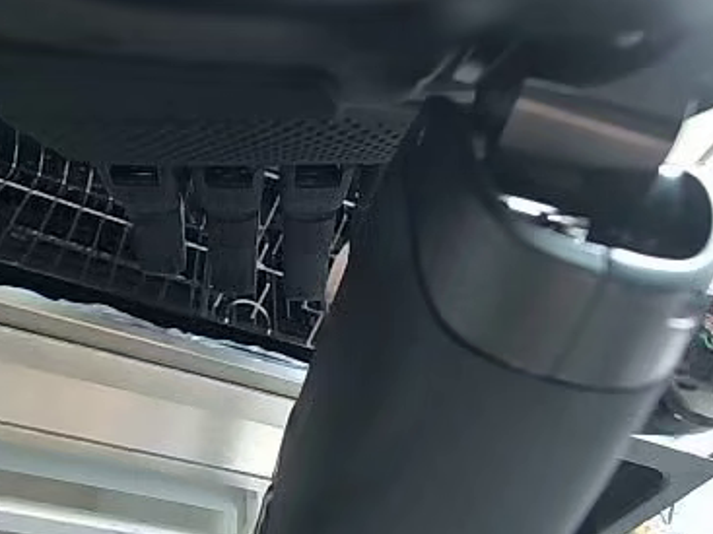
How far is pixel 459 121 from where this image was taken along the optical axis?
0.210 feet

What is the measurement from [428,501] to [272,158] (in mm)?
52

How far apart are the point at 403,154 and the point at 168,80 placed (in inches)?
1.08

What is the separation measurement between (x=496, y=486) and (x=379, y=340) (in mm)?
21

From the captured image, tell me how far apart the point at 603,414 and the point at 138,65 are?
0.061 meters

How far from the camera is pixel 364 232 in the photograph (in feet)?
0.235

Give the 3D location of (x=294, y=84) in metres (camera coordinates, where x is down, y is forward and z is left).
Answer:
(-0.020, 0.063, 0.007)

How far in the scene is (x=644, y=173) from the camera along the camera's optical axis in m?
0.063

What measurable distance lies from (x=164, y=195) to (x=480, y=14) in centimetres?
8.5

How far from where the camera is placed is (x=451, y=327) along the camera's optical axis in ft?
0.206

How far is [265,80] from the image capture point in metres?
0.062

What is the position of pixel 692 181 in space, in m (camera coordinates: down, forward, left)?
(-0.009, 0.068, -0.036)

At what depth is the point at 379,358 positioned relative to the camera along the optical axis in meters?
0.069

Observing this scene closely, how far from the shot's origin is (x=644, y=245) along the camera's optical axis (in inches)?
2.55

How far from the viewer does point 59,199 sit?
18.64 inches

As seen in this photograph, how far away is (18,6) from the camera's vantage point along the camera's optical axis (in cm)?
5.1

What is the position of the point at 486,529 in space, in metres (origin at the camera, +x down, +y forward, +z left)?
(0.032, 0.073, -0.015)

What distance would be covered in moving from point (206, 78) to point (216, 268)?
10.4 centimetres
